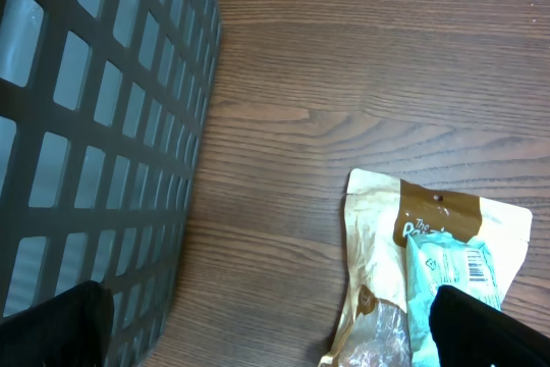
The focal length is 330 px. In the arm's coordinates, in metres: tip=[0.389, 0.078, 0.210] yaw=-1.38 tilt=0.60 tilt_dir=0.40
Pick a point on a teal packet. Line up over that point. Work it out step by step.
Teal packet: pixel (448, 261)
Where the gripper would land: (296, 250)
Offset right in the picture ≈ 0.117 m
Offset up in the picture ≈ -0.003 m
Picture right, in the arm's axes = (cos(yaw), sin(yaw)) = (cos(-1.38), sin(-1.38)) = (0.190, -0.982)
Picture up, in the arm's axes = (-sin(yaw), cos(yaw)) = (0.982, 0.190)
Move = offset right · picture right + offset up · picture up = 0.117 · (0.190, -0.982) + (-0.003) · (0.982, 0.190) = (0.019, -0.115) m
New position = tip + move = (0.389, 0.078) + (0.019, -0.115) = (0.408, -0.037) m
Length of the move = √(0.019² + (-0.115)²) = 0.117 m
Lined up before the move (within 0.02 m)? 0.117 ≥ 0.02, so no
